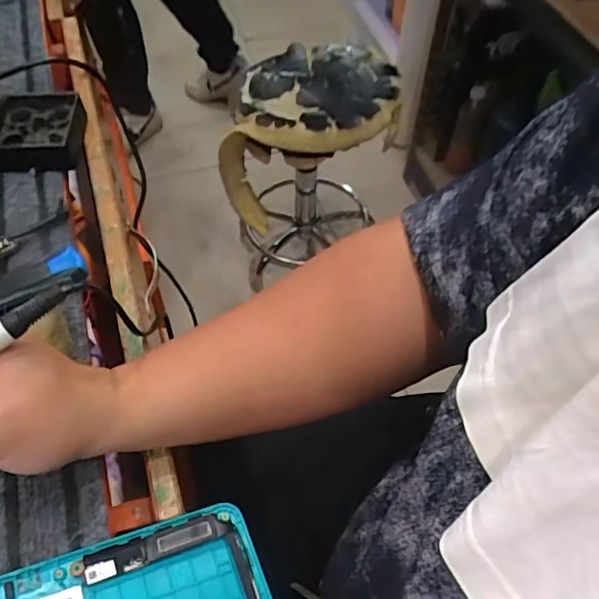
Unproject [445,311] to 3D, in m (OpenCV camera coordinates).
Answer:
(0.087, 0.011, 0.357)

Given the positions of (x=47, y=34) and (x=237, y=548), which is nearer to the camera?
(x=237, y=548)

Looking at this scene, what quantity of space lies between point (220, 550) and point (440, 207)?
246 millimetres

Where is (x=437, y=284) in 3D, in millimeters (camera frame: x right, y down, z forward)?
(82, -5, 358)

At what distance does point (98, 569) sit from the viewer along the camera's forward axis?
0.929ft

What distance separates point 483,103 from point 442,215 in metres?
1.161

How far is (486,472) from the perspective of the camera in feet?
0.896

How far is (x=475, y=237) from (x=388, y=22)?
80.34 inches

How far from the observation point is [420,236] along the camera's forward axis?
372 mm

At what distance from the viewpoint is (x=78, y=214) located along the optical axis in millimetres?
636

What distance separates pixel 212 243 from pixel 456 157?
650mm

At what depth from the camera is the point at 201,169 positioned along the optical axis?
1.659m

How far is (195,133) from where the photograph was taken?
1.727 m

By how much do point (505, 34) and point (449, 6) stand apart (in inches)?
6.04

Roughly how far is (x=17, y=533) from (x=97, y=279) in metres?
0.370

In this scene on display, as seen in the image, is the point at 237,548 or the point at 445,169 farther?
the point at 445,169

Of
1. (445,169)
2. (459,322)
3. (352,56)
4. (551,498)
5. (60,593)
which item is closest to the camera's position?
(551,498)

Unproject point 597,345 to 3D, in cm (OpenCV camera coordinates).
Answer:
(11.7, 2.1, 23.6)

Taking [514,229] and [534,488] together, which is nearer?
[534,488]

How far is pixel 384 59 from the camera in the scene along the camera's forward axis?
49.35 inches

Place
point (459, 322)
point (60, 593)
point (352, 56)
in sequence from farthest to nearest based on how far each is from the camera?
point (352, 56) → point (459, 322) → point (60, 593)

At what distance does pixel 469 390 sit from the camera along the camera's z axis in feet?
0.895

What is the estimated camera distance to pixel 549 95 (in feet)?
5.458
